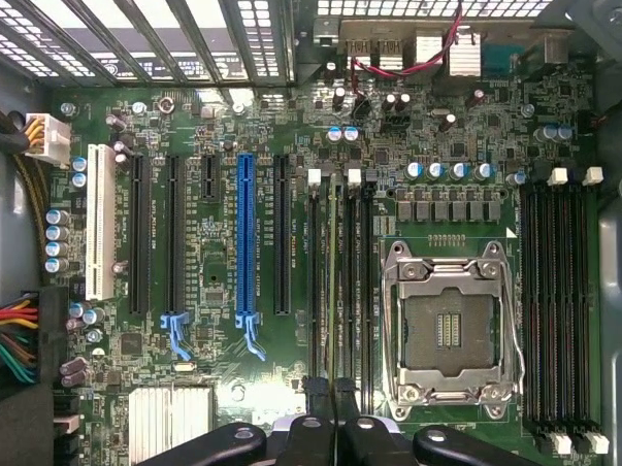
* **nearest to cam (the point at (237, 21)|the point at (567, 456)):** the point at (237, 21)
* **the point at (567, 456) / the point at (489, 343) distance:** 8.1 centimeters
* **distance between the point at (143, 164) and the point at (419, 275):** 17.0 centimeters
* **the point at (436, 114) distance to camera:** 23.9 centimeters
